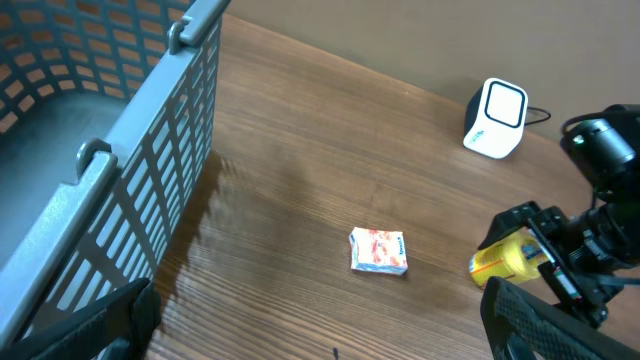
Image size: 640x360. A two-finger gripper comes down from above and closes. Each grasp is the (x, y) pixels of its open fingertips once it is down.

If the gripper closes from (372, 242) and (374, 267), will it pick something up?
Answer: No

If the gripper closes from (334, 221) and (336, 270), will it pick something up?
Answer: No

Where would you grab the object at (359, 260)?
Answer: [[370, 227], [377, 284]]

